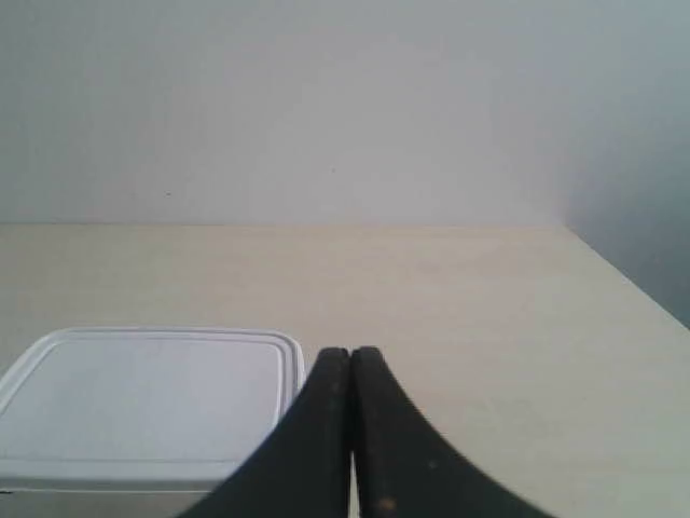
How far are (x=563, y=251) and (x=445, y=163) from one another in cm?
19.3

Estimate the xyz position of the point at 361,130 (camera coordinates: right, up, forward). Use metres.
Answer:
(0.022, 0.135, 0.658)

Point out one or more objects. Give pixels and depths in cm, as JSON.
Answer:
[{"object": "white container", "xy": [141, 400], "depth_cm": 32.3}, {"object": "grey side wall", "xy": [646, 162], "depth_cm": 72.4}]

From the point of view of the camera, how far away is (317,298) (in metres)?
0.56

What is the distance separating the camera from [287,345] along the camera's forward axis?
14.80 inches

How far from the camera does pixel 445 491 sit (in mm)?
65

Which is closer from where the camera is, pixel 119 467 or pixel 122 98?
pixel 119 467

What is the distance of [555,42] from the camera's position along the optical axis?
2.053ft

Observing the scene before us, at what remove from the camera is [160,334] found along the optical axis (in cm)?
38.1

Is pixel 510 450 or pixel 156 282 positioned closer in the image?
pixel 510 450

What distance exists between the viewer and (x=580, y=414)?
0.43 meters

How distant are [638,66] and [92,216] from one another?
27.64 inches

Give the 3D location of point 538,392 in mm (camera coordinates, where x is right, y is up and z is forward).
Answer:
(163, -129, 449)

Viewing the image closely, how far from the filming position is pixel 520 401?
0.44 m

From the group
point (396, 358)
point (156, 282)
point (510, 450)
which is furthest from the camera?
point (156, 282)

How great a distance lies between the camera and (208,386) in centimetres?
33.6

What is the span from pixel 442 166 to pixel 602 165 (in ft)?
0.72

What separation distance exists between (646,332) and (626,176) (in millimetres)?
276
